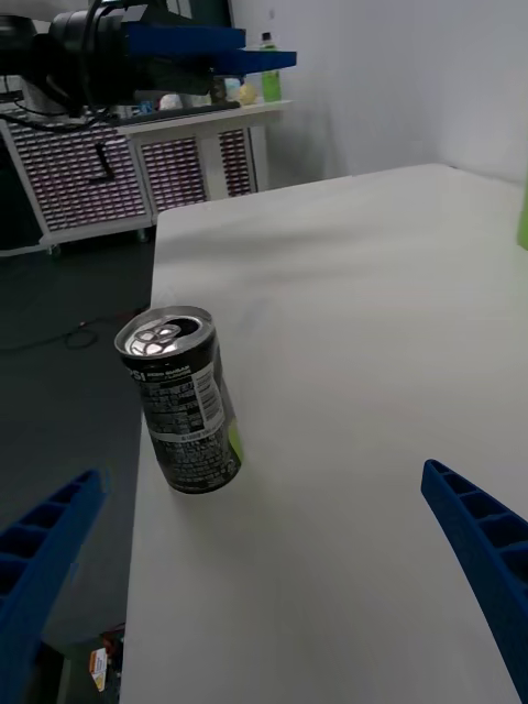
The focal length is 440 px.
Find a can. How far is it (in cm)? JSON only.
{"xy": [185, 403], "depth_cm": 22.0}
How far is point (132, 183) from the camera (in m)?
3.157
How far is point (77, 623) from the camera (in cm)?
102.0
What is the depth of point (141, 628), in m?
0.198
